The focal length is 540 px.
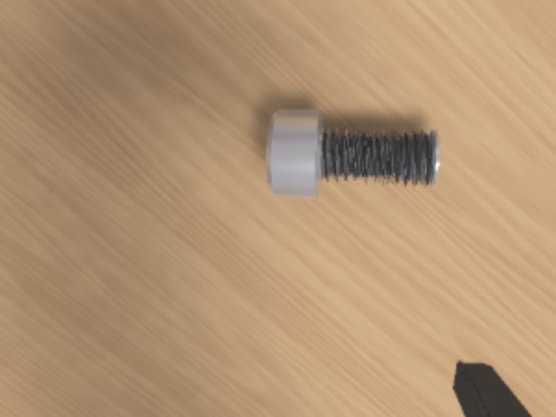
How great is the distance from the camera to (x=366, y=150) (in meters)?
0.18

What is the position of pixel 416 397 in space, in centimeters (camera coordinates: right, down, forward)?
(6.2, 8.5, 25.3)

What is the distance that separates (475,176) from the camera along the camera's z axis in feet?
0.66

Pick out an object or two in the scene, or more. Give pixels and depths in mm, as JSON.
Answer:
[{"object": "bolt", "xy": [346, 155], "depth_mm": 179}]

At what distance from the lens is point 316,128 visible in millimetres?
175

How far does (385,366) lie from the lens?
0.25 meters

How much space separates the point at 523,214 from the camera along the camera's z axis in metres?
0.20

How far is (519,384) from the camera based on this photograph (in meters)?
0.24

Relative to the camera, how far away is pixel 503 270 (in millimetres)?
216

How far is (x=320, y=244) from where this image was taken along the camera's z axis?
0.734 feet
